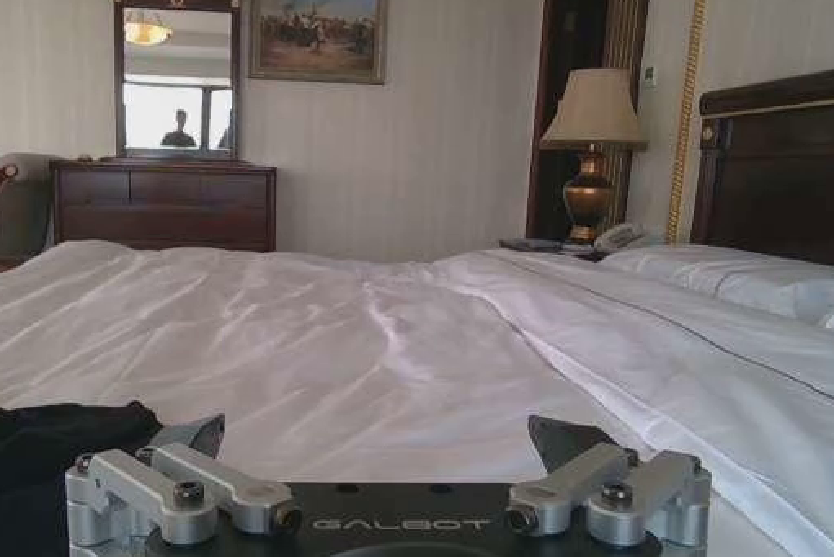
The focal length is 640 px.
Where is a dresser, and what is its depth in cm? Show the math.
Pixel: (144, 203)
Opposite edges: (55, 201), (275, 207)
Span in pixels = sqrt((275 - 55)^2 + (207 - 201)^2) = 220 px
Physical span ≈ 111.3 cm
Distance = focal length * physical span / span in pixels = 640 * 111.3 / 220 = 323.8 cm
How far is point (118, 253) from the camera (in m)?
1.73
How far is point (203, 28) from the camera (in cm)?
356.7
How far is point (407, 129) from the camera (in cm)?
381.3
